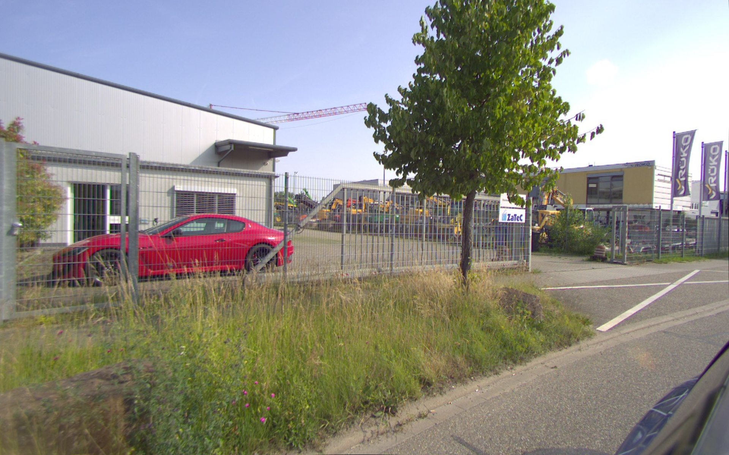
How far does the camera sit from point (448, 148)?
504cm

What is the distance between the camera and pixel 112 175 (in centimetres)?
1295

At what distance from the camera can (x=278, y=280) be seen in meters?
6.72

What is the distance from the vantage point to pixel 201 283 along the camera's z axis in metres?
7.27

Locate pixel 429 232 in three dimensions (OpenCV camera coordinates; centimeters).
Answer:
(160, 22, 865)

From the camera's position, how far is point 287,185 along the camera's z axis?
21.8 ft

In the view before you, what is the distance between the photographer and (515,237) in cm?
1084

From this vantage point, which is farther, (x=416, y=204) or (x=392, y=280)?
(x=416, y=204)

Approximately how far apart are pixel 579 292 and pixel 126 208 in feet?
27.9

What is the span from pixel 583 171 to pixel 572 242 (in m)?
29.7

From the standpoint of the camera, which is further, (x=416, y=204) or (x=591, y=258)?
(x=591, y=258)

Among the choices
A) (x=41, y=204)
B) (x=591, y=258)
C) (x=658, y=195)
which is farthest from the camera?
(x=658, y=195)

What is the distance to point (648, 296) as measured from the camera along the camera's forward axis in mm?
7937

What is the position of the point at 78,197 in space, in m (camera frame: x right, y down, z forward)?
(-12.69, -1.11, 16.99)

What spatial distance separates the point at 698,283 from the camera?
32.7 ft

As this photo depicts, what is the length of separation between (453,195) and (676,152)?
18585 mm

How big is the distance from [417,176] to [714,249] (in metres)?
22.3

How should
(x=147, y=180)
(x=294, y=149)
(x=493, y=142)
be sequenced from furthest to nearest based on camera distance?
(x=294, y=149)
(x=147, y=180)
(x=493, y=142)

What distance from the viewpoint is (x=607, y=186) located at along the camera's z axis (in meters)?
46.4

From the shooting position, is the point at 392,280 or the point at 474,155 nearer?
the point at 474,155

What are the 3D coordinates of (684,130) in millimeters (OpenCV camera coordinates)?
(15592, -4287, 18093)

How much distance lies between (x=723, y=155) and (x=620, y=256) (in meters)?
9.06

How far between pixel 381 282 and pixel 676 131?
63.0 ft
